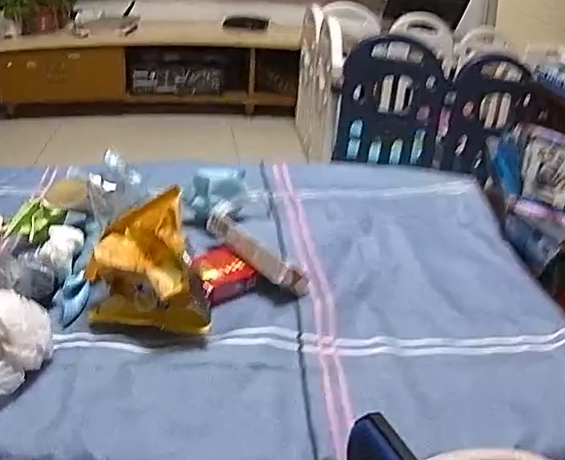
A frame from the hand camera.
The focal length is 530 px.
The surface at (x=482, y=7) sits 282.6 cm from the camera.
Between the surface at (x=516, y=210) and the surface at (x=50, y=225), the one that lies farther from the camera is the surface at (x=516, y=210).
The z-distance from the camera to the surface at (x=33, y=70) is 220.6 cm.
